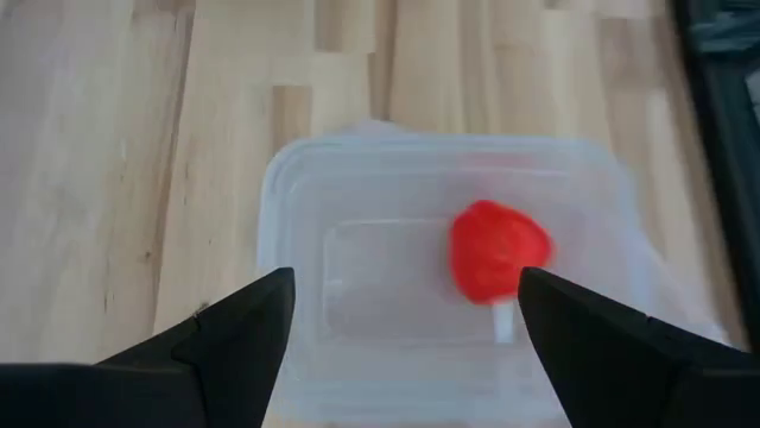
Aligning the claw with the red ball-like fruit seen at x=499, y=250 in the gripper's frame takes 56 millimetres to the right and 35 millimetres down.
